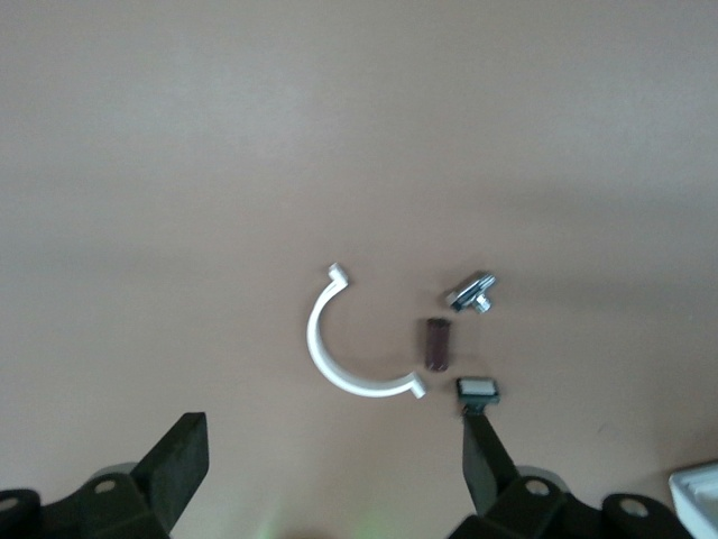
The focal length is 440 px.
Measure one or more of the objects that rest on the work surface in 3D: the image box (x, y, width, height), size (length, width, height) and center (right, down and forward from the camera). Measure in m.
1. shiny metal fitting: [445, 272, 51, 41]; [0.060, 0.040, 0.019]; [0.138, 0.032, 0.520] m
2. dark brown cylinder: [425, 318, 26, 54]; [0.062, 0.027, 0.024]; [0.098, 0.090, 0.537] m
3. white curved handle: [306, 264, 120, 135]; [0.200, 0.098, 0.020]; [-0.008, 0.098, 0.551] m

